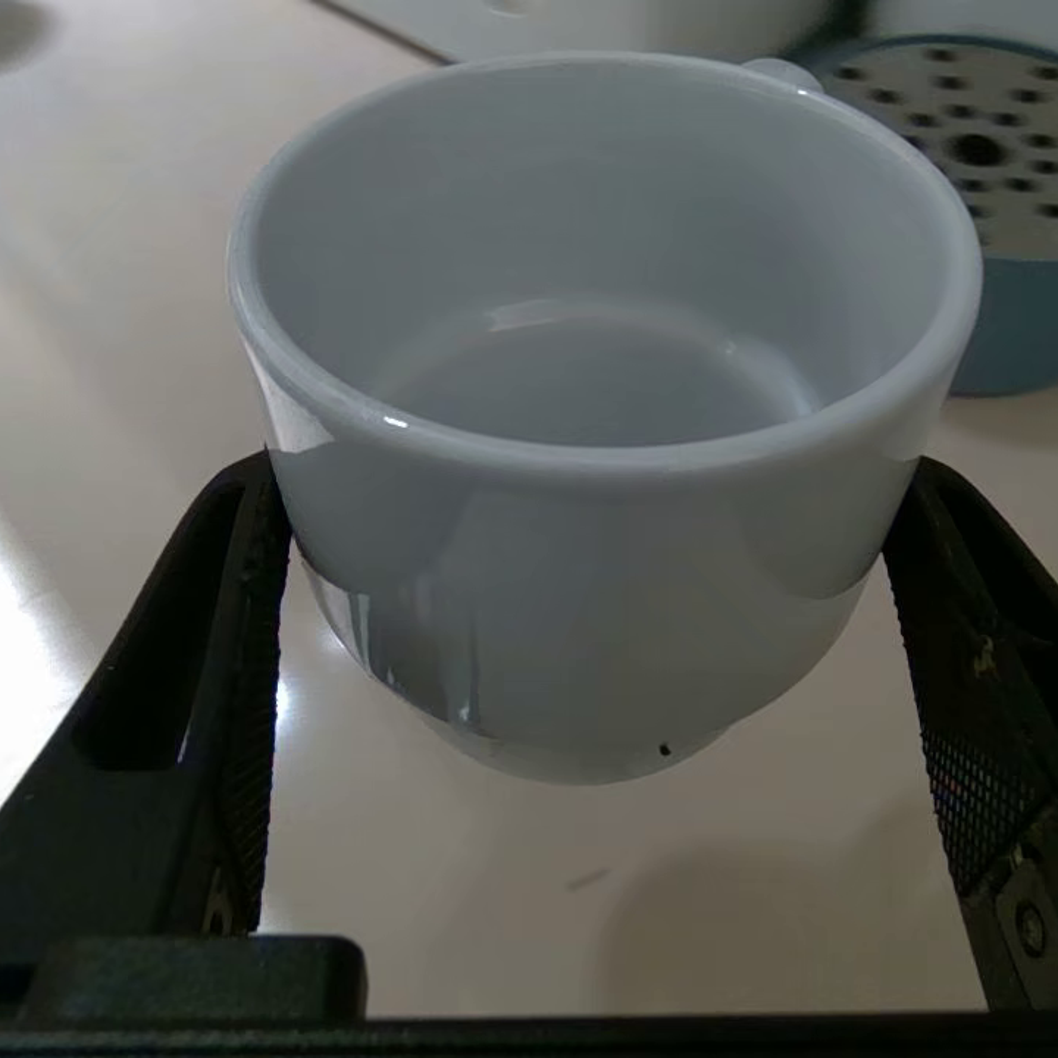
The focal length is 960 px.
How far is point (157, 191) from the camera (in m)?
0.381
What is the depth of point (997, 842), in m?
0.086
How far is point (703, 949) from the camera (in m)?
0.200
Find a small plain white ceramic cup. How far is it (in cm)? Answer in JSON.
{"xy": [604, 266], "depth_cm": 13.5}
